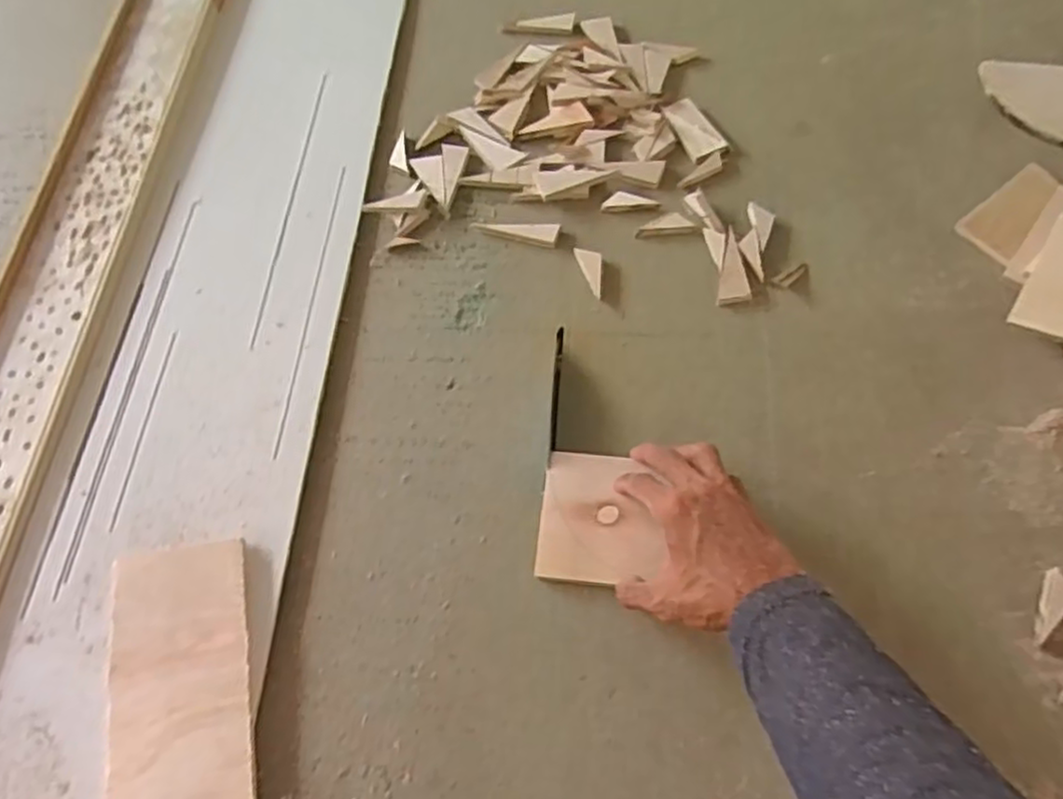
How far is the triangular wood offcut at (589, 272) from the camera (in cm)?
68.7
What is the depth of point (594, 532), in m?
0.567
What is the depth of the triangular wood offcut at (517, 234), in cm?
70.5
